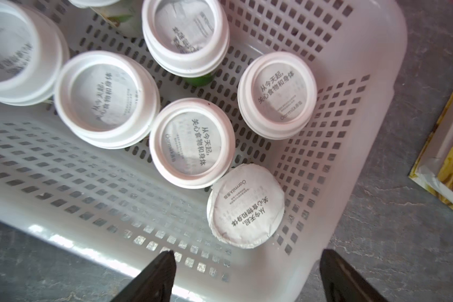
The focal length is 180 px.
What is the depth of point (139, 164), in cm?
22.3
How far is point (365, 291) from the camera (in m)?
0.06
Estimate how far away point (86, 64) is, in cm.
13.7
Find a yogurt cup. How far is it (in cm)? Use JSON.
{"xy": [278, 85], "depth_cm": 16.7}
